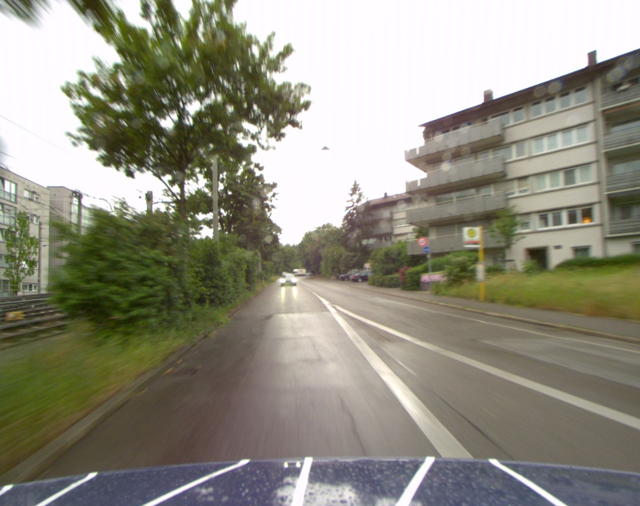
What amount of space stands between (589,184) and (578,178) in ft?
2.50

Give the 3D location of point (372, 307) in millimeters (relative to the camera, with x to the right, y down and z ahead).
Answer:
(1768, 1905, 12432)

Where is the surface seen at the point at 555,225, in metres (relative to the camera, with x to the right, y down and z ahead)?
(16.82, -1.86, 26.64)

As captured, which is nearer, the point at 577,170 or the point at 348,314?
the point at 348,314

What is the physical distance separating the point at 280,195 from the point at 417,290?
375 inches

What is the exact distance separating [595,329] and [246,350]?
25.6 feet

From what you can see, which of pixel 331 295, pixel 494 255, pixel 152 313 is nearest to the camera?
pixel 152 313

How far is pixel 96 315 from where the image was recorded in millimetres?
6700

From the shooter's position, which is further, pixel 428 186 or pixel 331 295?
pixel 428 186

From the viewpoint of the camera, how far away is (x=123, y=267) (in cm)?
622

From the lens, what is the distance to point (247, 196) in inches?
735

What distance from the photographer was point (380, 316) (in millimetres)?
10029

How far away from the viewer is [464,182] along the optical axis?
31.0 meters

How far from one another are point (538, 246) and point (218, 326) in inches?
1068

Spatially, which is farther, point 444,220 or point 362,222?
point 362,222

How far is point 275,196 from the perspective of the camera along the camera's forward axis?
2120cm

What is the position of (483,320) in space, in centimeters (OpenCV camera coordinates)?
(426, 180, 951)

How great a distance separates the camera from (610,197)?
81.4 feet

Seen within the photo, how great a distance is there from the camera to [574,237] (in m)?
25.8

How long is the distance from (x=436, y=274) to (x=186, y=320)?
18318 millimetres

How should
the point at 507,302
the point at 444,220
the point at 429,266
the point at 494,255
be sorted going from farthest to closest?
the point at 444,220
the point at 494,255
the point at 429,266
the point at 507,302

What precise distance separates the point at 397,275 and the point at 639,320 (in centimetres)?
2231

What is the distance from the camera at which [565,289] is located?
11917mm
